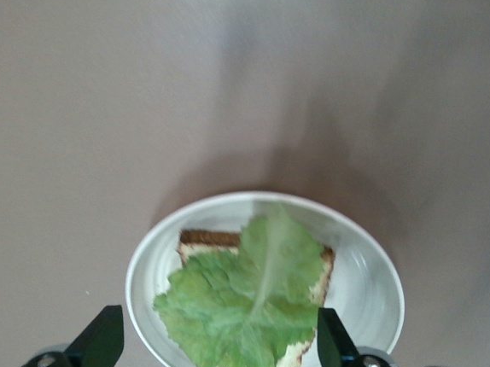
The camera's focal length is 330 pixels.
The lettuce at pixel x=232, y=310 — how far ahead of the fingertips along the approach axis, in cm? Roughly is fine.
4 cm

